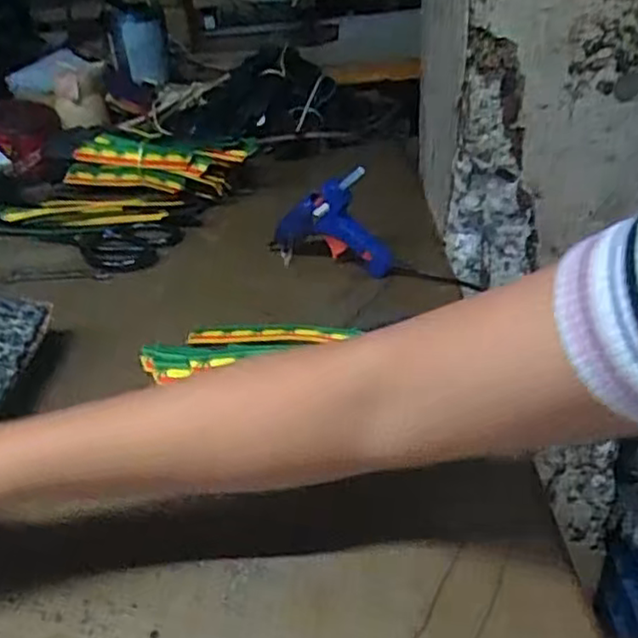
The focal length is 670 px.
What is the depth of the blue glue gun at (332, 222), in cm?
68.1
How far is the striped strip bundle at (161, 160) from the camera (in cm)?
87.8
